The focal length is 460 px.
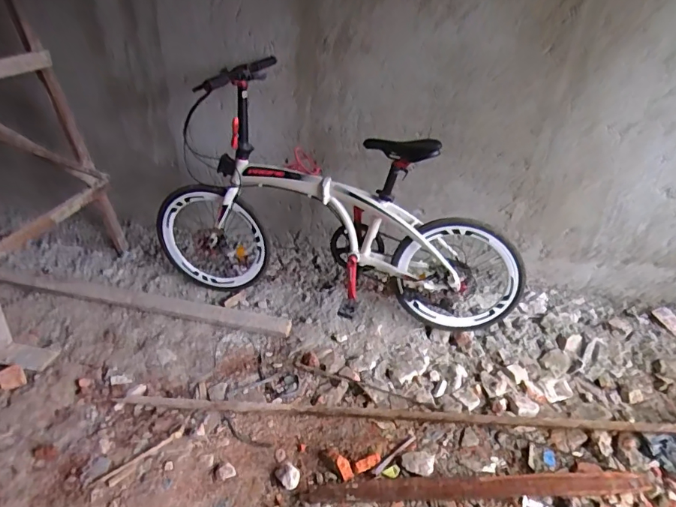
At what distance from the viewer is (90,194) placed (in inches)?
84.30

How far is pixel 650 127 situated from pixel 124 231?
8.016ft

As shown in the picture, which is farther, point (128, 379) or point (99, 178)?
point (99, 178)

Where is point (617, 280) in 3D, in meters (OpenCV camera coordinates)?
(1.221, 0.117, 1.998)

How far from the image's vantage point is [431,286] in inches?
69.47

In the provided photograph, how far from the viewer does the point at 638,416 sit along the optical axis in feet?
5.222

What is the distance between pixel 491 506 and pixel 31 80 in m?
2.241

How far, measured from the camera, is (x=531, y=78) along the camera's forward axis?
1.676 m

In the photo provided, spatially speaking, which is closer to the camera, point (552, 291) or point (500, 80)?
point (500, 80)

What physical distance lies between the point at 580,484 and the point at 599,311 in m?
0.903

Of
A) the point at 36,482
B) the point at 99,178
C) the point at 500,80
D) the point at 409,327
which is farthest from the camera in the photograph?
the point at 99,178

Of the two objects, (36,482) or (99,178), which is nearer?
(36,482)

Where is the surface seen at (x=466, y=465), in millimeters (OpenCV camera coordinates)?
(395, 652, 1418)

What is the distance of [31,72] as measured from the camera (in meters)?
1.828

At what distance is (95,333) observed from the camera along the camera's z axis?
6.586 ft

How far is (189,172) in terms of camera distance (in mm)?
2183

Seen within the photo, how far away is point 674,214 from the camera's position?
181.1cm

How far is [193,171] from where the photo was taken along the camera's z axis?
2.160 meters

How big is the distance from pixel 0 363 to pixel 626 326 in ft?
8.068

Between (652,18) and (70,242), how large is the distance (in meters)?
2.743

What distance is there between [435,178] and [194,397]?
1.289 metres

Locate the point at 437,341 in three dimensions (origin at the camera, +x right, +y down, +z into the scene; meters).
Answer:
(0.406, 0.361, 1.890)

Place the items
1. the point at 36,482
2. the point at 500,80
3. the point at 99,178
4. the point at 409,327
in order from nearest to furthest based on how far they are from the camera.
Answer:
the point at 36,482, the point at 500,80, the point at 409,327, the point at 99,178
